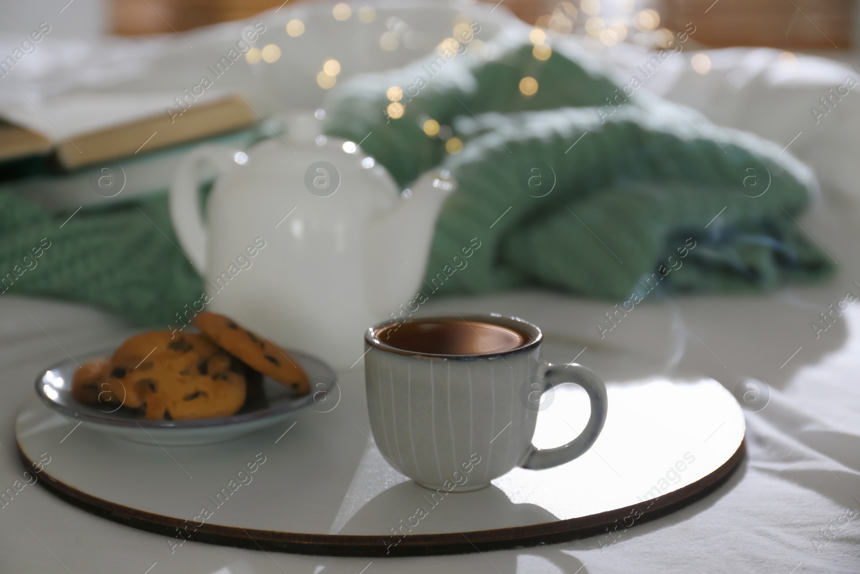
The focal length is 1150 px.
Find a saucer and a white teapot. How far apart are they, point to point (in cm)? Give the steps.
Saucer: pixel (188, 430), depth ≈ 54.6 cm
White teapot: pixel (303, 240), depth ≈ 68.1 cm
Offset in the image plane ≈ 10.3 cm
Depth offset = 68.1 - 54.6 = 13.5 cm
Straight-line distance = √(offset in the image plane² + depth offset²) = √(10.3² + 13.5²) = 17.0 cm
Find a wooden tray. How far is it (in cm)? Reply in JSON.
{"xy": [377, 501], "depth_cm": 52.4}
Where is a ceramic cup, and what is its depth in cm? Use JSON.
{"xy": [466, 404], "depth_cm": 51.4}
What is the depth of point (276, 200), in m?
0.681
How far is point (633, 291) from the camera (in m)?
0.881
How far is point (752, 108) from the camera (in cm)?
120.7
